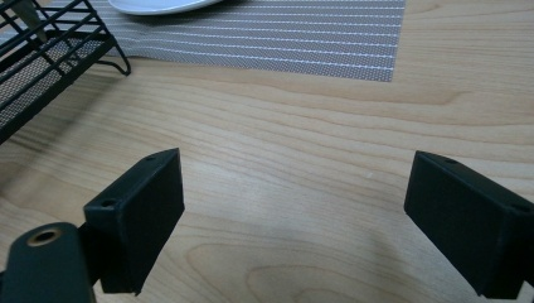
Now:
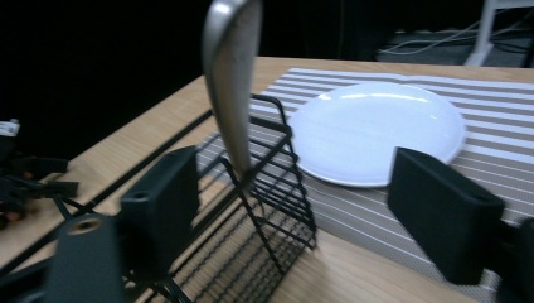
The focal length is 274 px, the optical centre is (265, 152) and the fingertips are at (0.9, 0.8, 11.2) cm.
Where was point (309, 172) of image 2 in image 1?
[121, 9]
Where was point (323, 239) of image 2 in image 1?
[139, 65]
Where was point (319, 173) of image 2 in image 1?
[131, 8]
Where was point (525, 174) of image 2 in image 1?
out of view
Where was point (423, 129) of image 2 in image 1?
out of view
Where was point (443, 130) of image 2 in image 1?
out of view
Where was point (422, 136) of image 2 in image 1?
out of view
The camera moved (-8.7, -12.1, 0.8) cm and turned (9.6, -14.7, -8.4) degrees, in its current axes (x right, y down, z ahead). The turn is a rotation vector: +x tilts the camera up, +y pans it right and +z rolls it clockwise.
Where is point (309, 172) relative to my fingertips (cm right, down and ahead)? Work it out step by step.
Same point in image 1: (121, 9)
Lens distortion: small
With the camera's turn undone = (121, 9) rotated by (-9.6, 14.7, 8.4) degrees = (223, 60)
Parallax in y = 60 - 172 = -112 px
Pixels from centre = 60 - 152 = -92 px
Depth = (focal length * move down - pixels from centre * move ahead) / parallax = (274 * (-12.1) - (-92) * 0.8) / (-112) = (-3315.4 - (-73.6)) / (-112) = -3241.8 / (-112) = 28.9 cm
Right of the camera = (x - centre x) * depth / focal length = (309 - 265) * 28.9 / 274 = 4.6 cm
Down from the camera = (y - centre y) * depth / focal length = (172 - 152) * 28.9 / 274 = 2.1 cm
Offset = (right, down, depth) - fingertips = (4.6, 2.1, 28.9) - (0.9, 0.8, 11.2) = (3.7, 1.3, 17.7) cm
If I closed now, would that point be between the fingertips? no
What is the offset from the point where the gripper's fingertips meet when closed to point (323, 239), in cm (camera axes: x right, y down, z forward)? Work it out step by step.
Same point in image 1: (139, 65)
Lens distortion: small
With the camera's turn undone = (139, 65) rotated by (-9.6, 14.7, 8.4) degrees = (229, 107)
Parallax in y = 107 - 239 = -132 px
Pixels from centre = 107 - 152 = -45 px
Depth = (focal length * move down - pixels from centre * move ahead) / parallax = (274 * (-12.1) - (-45) * 0.8) / (-132) = (-3315.4 - (-36)) / (-132) = -3279.4 / (-132) = 24.8 cm
Right of the camera = (x - centre x) * depth / focal length = (323 - 265) * 24.8 / 274 = 5.2 cm
Down from the camera = (y - centre y) * depth / focal length = (239 - 152) * 24.8 / 274 = 7.9 cm
Offset = (right, down, depth) - fingertips = (5.2, 7.9, 24.8) - (0.9, 0.8, 11.2) = (4.3, 7.1, 13.6) cm
If I closed now, would that point be between the fingertips? no
